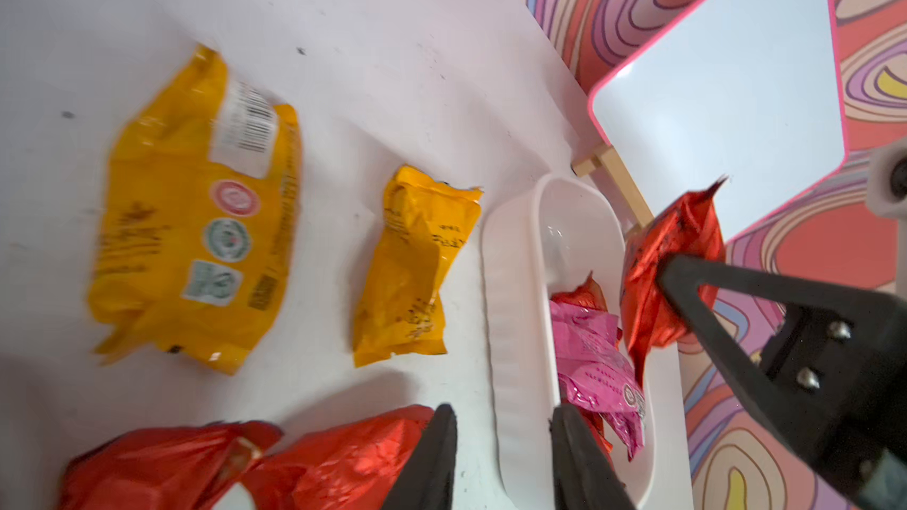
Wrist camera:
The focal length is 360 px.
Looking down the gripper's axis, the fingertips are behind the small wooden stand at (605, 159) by 352 mm.
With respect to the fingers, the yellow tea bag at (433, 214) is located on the left.
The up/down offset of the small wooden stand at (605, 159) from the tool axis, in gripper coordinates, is 40 mm down.
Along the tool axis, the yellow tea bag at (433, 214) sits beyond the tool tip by 112 mm.
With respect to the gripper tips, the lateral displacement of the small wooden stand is 124 mm right.
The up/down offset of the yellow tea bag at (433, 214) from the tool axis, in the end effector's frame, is 5 mm up.
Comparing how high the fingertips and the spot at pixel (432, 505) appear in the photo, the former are higher.
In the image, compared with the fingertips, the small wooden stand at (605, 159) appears higher.
